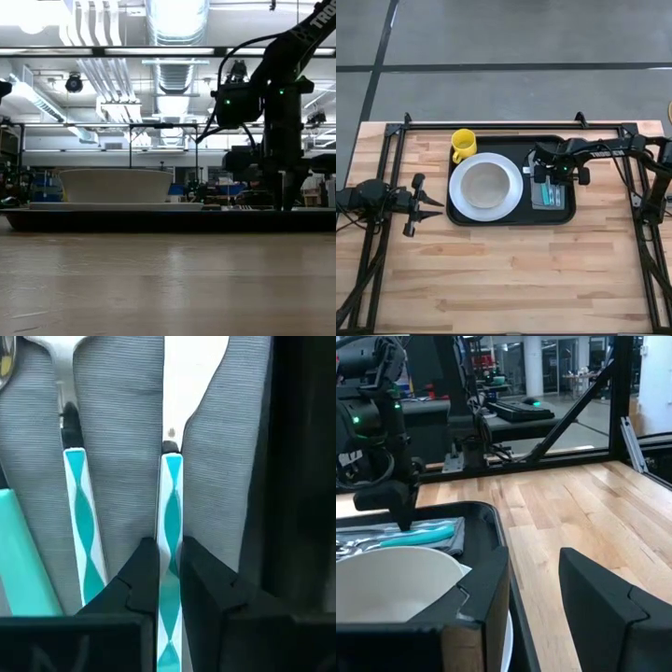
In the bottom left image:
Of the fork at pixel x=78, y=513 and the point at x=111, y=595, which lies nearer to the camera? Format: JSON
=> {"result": "point at x=111, y=595"}
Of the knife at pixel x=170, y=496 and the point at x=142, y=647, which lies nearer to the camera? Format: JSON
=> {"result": "point at x=142, y=647"}
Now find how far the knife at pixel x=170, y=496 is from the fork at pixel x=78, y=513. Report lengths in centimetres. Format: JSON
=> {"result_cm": 3.1}
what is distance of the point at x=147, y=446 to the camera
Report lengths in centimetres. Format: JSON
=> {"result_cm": 9.7}
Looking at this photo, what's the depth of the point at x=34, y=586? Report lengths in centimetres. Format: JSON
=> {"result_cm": 10.4}
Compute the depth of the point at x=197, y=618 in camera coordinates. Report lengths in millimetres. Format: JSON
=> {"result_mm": 76}
